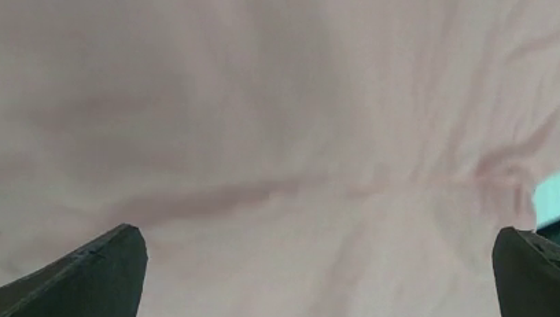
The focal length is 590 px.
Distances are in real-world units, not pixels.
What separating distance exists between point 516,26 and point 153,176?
14.8 cm

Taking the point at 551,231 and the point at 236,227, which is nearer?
the point at 236,227

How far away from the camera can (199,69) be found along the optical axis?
19.8 cm

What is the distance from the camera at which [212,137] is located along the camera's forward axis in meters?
0.21

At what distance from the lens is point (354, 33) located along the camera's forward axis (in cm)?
20.7

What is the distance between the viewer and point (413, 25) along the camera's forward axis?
212 millimetres

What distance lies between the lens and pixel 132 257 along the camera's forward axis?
0.14 m

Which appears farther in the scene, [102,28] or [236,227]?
[236,227]

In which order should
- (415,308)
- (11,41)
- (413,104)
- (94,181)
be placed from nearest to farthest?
(11,41) → (94,181) → (413,104) → (415,308)

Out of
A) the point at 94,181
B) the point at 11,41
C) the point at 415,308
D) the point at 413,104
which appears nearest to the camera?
the point at 11,41

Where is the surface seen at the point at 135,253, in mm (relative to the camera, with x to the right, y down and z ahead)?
(-34, 22, 143)

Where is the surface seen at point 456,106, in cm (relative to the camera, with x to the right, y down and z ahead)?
(7.0, -2.1, 22.9)

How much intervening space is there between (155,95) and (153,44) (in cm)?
1.6

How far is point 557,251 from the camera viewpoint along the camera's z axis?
115 mm

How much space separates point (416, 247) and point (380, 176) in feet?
0.13

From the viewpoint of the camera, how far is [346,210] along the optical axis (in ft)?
0.76

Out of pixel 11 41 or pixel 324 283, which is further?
pixel 324 283

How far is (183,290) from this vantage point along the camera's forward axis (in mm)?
225

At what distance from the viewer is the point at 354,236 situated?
0.24m

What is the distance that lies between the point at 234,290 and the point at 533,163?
0.14 meters

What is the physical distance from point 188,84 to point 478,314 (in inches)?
6.87

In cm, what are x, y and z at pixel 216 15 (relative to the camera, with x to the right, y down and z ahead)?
(-2.0, -4.6, 19.3)

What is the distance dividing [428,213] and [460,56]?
0.217 feet
